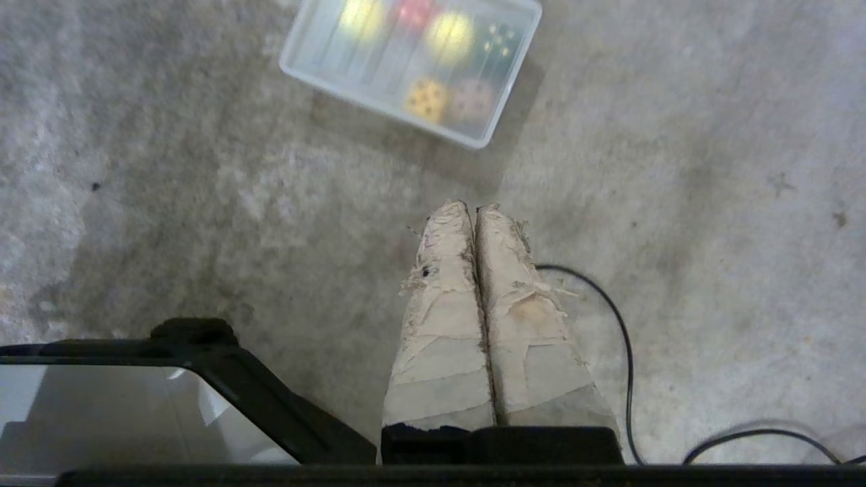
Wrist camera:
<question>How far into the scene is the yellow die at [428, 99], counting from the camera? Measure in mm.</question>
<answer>Roughly 520 mm.</answer>
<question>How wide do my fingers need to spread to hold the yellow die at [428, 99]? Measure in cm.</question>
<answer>Something like 4.9 cm.</answer>
